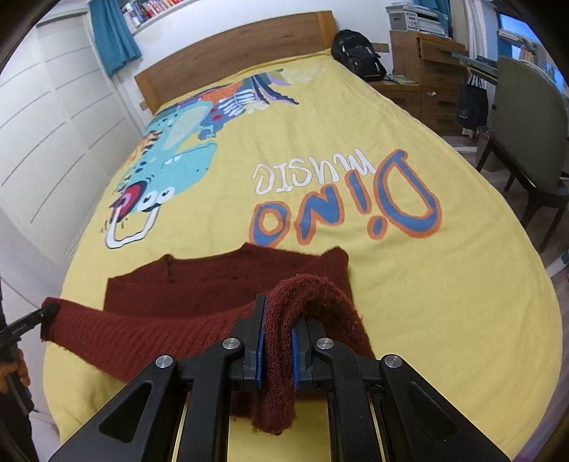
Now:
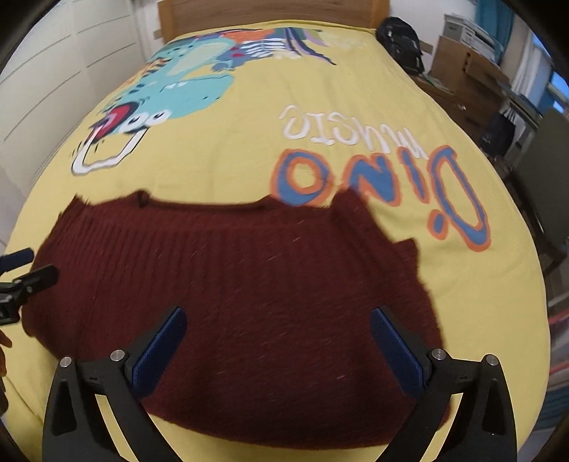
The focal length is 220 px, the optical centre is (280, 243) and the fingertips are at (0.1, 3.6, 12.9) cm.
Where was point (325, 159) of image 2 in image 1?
[286, 203]
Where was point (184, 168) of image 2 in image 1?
[193, 234]
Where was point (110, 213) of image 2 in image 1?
[148, 273]
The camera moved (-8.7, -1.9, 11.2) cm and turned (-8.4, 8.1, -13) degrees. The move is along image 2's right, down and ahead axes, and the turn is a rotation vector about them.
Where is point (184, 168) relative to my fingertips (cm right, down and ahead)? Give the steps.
Same point in image 1: (193, 234)
Lens distortion: too large to triangulate
Depth ≈ 28.0 cm
Right of the camera ≈ -13.6 cm
Down from the camera ≈ -10.6 cm
Offset = (right, down, depth) - fingertips = (-13.6, -10.6, 28.0) - (0.1, 3.6, 12.9) = (-13.7, -14.2, 15.1) cm
If I closed now, would that point be between the fingertips? no
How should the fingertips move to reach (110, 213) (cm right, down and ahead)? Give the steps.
Same point in image 1: (148, 273)
Lens distortion: too large to triangulate
Depth ≈ 22.5 cm
Right of the camera ≈ -22.5 cm
Down from the camera ≈ -4.0 cm
Offset = (right, down, depth) - fingertips = (-22.5, -4.0, 22.5) - (0.1, 3.6, 12.9) = (-22.6, -7.6, 9.6) cm
If I closed now, would that point be between the fingertips? no
